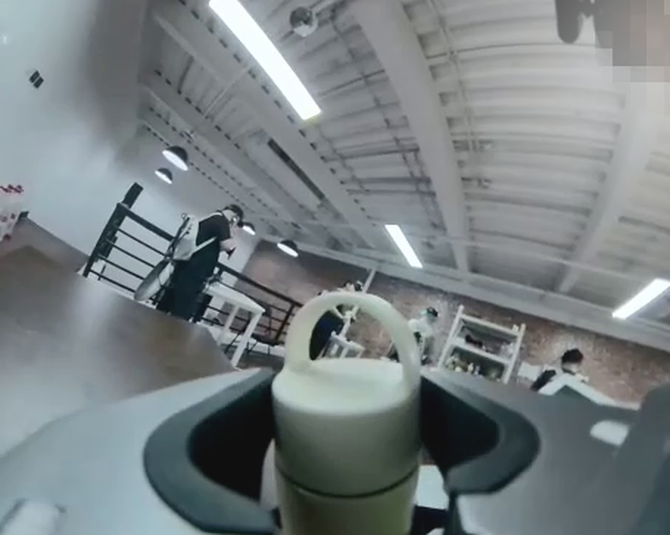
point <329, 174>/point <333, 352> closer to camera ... Point <329, 174>.
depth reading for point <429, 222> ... 10.8 feet.
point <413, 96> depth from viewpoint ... 4.3 feet.
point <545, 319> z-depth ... 9.1 feet.
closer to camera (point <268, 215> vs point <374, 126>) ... Point <374, 126>.
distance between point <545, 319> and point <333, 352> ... 12.9 feet.
